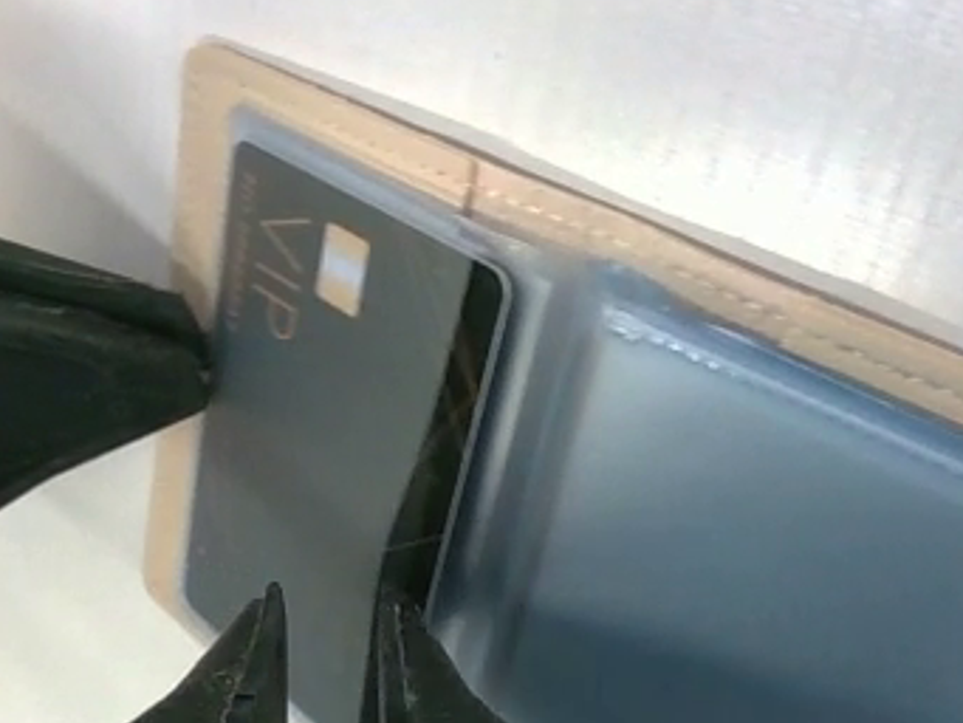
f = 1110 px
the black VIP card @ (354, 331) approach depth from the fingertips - 0.032 m.
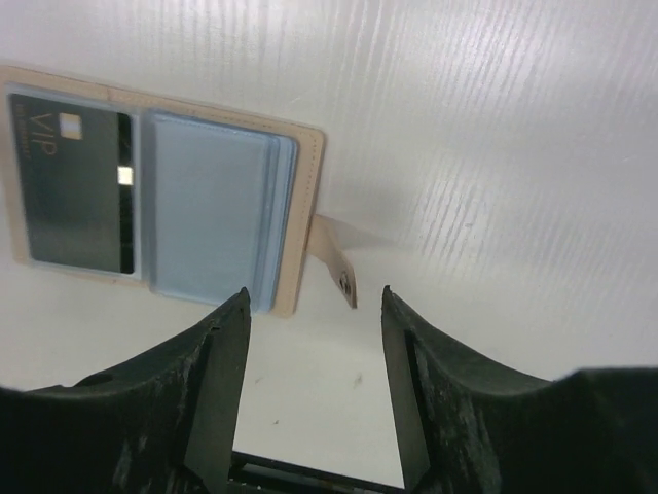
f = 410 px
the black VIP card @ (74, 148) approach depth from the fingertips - 0.079 m.
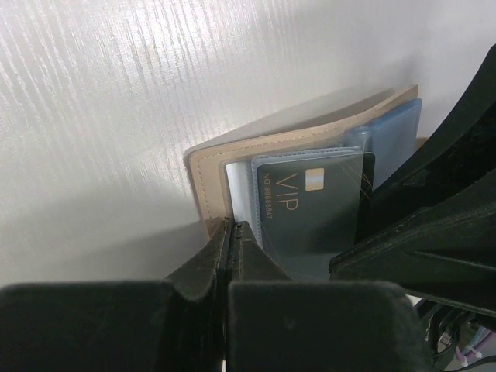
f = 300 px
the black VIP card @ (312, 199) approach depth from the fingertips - 0.006 m.
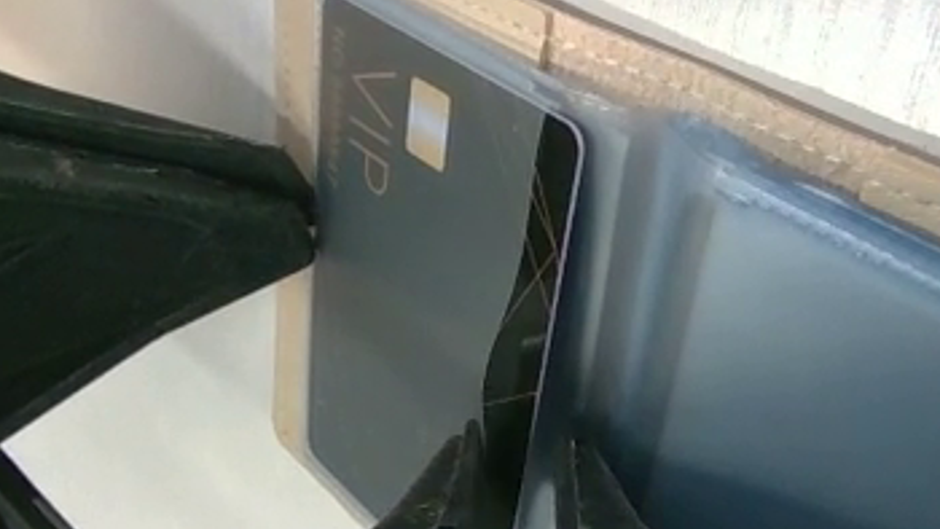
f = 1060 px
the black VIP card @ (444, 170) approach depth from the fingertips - 0.026 m.
